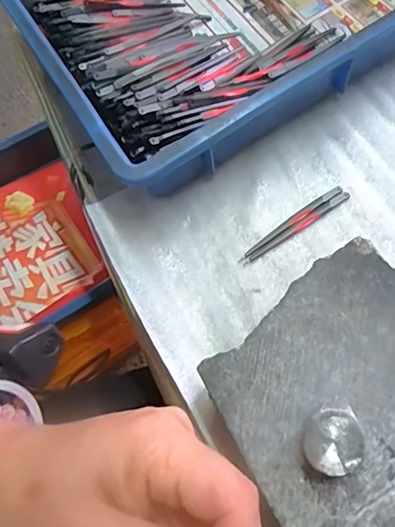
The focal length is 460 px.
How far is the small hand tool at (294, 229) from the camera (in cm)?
39.2
